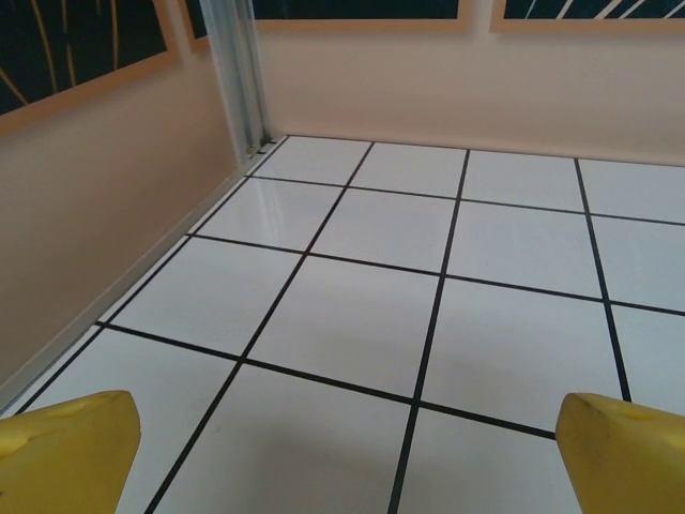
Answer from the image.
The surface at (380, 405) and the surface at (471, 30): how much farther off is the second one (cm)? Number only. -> 18.9
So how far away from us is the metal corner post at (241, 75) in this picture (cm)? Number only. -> 48.1
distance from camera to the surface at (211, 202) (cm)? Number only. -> 38.7
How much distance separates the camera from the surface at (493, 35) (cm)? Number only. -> 39.9
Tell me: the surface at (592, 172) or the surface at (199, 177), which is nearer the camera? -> surface at (592, 172)
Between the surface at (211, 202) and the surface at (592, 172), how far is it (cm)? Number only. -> 34.7
